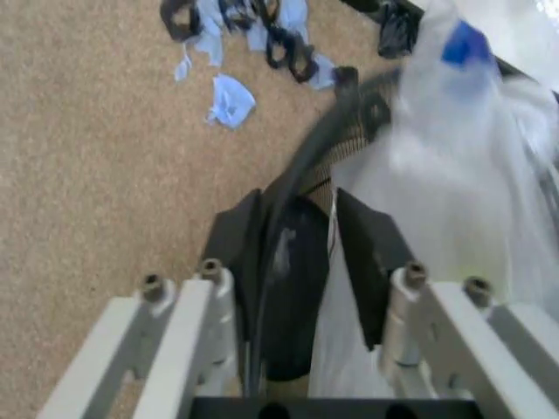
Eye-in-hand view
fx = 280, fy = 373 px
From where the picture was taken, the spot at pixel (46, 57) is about 35.3 centimeters away.
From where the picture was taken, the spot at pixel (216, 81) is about 42.1 centimeters away.
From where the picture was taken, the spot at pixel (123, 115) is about 37.9 centimeters away.
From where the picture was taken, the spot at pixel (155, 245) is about 37.8 centimeters away.
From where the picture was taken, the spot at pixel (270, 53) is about 45.0 centimeters away.
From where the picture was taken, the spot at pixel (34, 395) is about 32.5 centimeters away.
